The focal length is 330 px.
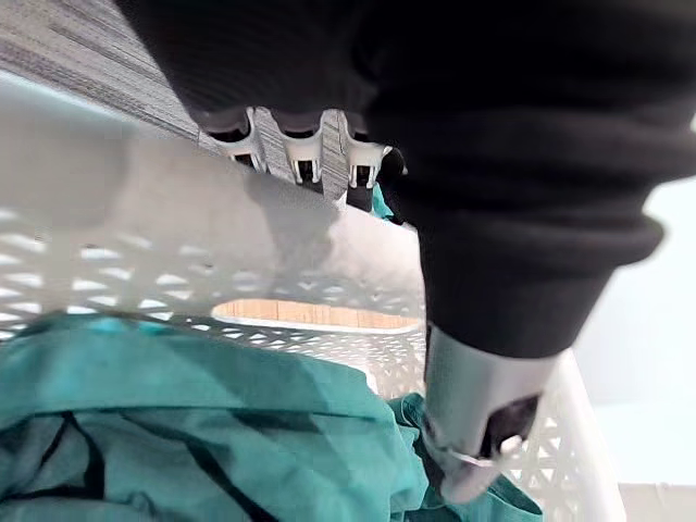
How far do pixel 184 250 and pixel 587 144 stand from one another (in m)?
0.069

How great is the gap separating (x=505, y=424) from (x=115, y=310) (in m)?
0.087

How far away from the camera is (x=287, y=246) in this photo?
0.080 meters

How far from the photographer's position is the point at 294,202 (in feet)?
0.255

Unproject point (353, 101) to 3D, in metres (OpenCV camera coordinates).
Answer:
(0.000, -0.026, 0.050)

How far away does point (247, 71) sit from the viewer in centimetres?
5.1

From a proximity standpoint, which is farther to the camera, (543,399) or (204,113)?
(543,399)

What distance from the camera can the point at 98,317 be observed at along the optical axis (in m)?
0.074

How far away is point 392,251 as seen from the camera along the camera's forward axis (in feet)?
0.326

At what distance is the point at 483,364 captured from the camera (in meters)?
0.058

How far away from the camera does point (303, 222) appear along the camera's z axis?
0.080 metres

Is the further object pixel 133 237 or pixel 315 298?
pixel 315 298

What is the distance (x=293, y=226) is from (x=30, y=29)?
2.802ft

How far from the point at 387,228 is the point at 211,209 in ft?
0.168

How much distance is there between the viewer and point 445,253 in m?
0.052

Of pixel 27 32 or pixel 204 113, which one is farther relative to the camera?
pixel 27 32

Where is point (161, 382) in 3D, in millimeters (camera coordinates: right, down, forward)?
(-47, 27, 80)

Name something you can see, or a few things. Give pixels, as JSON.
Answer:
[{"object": "teal garment", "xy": [197, 425]}]
